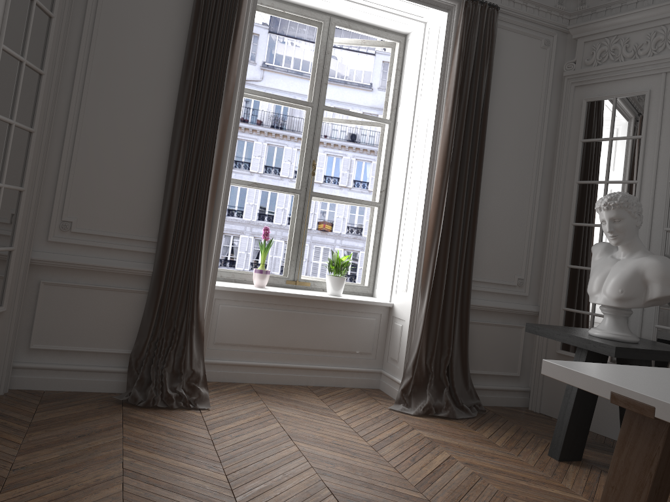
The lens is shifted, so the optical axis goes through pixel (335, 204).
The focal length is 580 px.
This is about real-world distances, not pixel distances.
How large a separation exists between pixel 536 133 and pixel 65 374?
3.90 meters

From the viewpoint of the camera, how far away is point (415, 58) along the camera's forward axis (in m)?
4.91

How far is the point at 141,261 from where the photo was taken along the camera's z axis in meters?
3.70

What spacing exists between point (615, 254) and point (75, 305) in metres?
3.42

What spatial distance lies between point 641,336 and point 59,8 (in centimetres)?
431

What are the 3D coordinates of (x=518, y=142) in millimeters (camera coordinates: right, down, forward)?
(1499, -501, 4723)

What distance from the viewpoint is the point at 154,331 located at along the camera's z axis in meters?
3.61

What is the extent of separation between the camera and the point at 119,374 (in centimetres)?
362

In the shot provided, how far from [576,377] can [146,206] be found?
2.69 m

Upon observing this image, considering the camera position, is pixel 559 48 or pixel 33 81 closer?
pixel 33 81

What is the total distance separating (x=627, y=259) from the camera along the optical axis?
11.8 ft

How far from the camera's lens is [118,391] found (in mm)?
3608

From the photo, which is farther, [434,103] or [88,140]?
[434,103]

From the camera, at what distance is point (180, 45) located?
3.81 metres

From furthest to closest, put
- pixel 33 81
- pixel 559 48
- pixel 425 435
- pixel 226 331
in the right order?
pixel 559 48, pixel 226 331, pixel 425 435, pixel 33 81

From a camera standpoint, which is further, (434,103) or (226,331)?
(434,103)

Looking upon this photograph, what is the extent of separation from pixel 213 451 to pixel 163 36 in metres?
2.54

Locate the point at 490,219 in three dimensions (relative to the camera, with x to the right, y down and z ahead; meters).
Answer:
(1.24, 0.12, 4.62)

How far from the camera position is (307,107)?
495cm

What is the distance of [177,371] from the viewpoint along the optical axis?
3595 millimetres

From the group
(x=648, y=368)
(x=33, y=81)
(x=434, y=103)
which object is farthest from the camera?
(x=434, y=103)

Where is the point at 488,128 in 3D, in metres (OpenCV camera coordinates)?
(1.23, -0.61, 4.63)

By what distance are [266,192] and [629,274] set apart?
4962 millimetres
